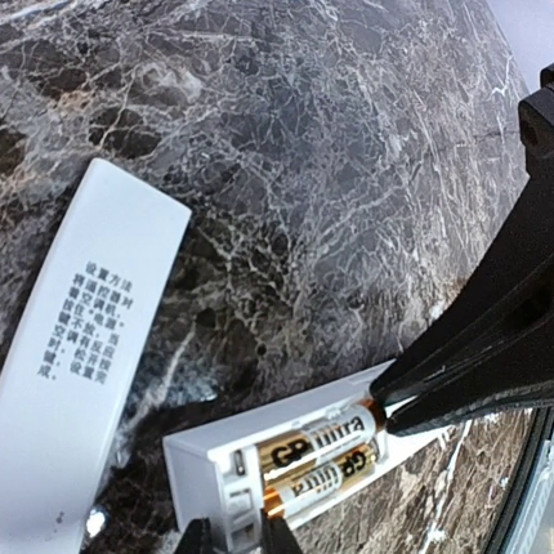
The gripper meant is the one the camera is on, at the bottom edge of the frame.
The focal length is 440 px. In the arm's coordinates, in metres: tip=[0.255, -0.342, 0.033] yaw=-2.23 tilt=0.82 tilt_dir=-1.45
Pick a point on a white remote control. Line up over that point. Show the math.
White remote control: at (214, 473)
Where the gripper would land: (238, 535)
Gap right in the image ~ -0.007 m
Gap up in the image ~ 0.017 m
Image right, in the arm's axes = (cos(yaw), sin(yaw)) = (cos(-2.23), sin(-2.23)) = (-0.612, -0.790)
Image up, in the arm's axes = (-sin(yaw), cos(yaw)) = (0.790, -0.612)
Move = gap right * image right + gap up * image up = -0.007 * (-0.612, -0.790) + 0.017 * (0.790, -0.612) = (0.018, -0.005) m
Goal = tip + move = (0.255, -0.342) + (0.018, -0.005) = (0.273, -0.347) m
Distance to move = sqrt(0.018**2 + (-0.005)**2) = 0.019 m
Lined up already (within 0.02 m)? 0.019 < 0.02, so yes
